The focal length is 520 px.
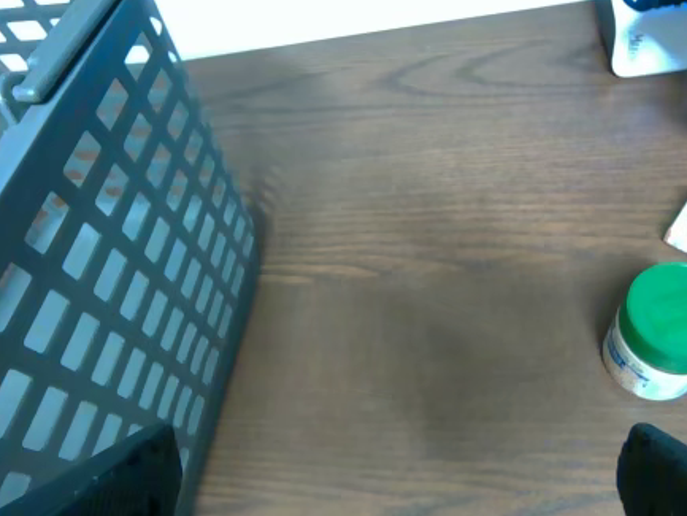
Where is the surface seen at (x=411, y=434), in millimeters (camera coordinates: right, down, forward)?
(51, 130, 374)

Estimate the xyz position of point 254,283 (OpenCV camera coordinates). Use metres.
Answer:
(-0.077, 0.023, 0.466)

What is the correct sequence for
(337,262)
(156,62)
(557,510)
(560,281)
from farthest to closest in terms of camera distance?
(337,262) → (560,281) → (557,510) → (156,62)

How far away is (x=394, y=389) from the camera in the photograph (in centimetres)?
39.5

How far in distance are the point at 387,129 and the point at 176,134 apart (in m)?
0.267

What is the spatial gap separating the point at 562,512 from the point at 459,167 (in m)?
0.308

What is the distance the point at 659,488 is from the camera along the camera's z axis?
0.250 feet

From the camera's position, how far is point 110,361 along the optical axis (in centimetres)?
27.6

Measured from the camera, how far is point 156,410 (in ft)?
1.051

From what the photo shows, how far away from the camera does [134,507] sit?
0.282ft

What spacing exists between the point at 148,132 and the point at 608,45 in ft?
1.502

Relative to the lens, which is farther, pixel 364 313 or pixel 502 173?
pixel 502 173

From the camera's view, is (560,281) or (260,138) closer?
(560,281)

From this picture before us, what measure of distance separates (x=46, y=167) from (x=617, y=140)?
453mm

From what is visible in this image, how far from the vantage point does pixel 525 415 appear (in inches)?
14.14

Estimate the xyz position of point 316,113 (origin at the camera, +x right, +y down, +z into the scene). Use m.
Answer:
(-0.028, -0.159, 0.578)

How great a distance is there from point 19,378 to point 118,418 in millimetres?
73

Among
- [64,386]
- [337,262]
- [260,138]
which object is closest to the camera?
[64,386]

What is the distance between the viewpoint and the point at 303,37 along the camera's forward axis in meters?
0.655

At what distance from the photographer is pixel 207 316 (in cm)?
37.5

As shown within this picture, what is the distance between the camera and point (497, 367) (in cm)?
38.2

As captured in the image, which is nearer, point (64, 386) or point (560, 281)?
point (64, 386)

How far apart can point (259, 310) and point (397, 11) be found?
0.395 meters
